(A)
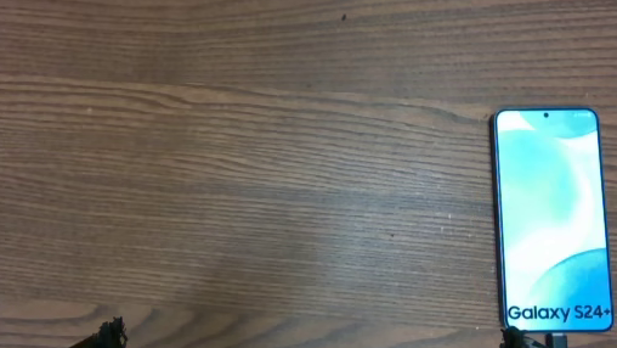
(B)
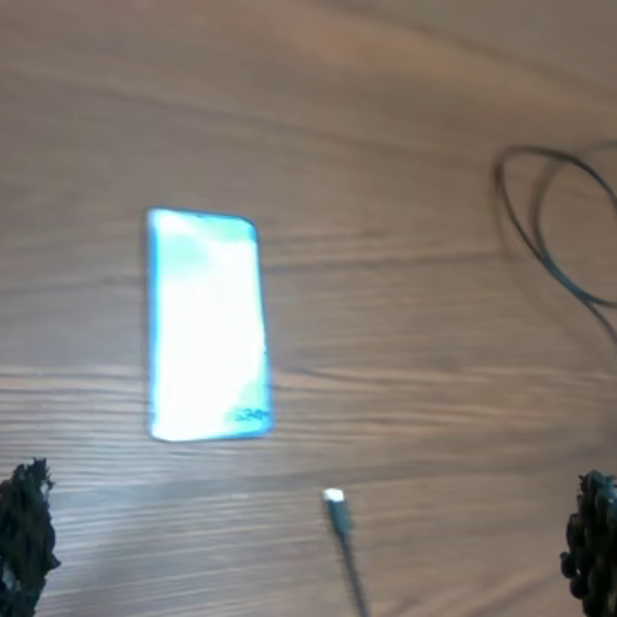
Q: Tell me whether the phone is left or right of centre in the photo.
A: left
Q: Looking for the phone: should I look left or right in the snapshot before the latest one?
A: right
